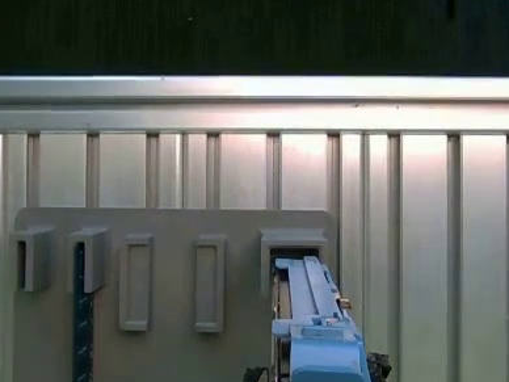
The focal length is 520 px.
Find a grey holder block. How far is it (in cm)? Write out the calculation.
Position in the image: (210, 247)
Endpoints: (209, 332), (211, 235)
Apparent size = √((211 - 209)² + (332 - 235)²) = 97 px
Physical size ≈ 6.0 cm
Distance from the camera = focal length × physical size / apparent size = 520 × 6.0 / 97 = 32.2 cm
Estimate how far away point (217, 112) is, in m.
0.340
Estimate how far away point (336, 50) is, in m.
1.162
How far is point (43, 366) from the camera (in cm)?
32.9
